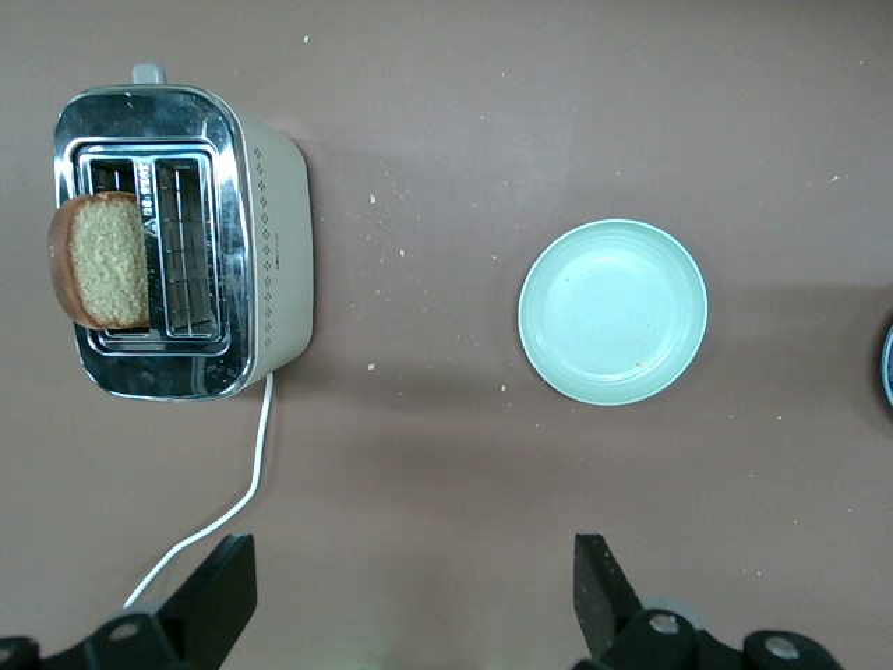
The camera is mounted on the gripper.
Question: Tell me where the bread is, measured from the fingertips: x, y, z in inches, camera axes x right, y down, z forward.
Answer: (-10.0, -5.3, 9.3)

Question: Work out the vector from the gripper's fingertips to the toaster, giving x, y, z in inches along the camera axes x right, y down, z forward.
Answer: (-6.6, -7.2, 9.6)

